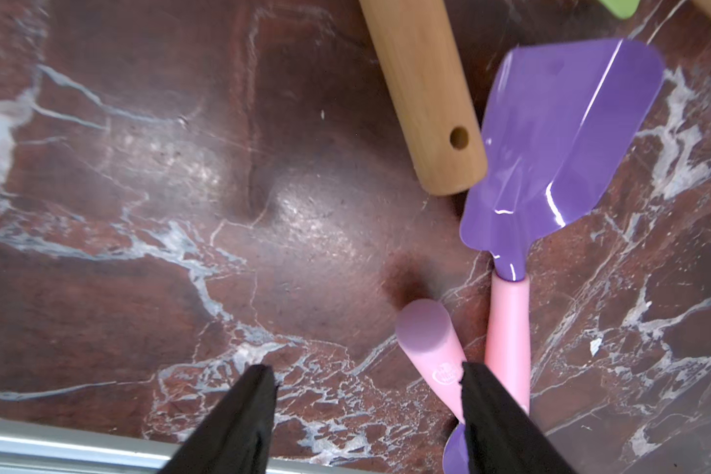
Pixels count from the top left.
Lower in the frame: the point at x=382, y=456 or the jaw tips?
The point at x=382, y=456.

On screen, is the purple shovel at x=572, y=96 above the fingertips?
Yes.

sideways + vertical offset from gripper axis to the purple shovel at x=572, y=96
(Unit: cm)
7.4 cm right; 6.4 cm up.

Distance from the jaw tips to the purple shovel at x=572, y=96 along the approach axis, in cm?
About 5.9 cm.

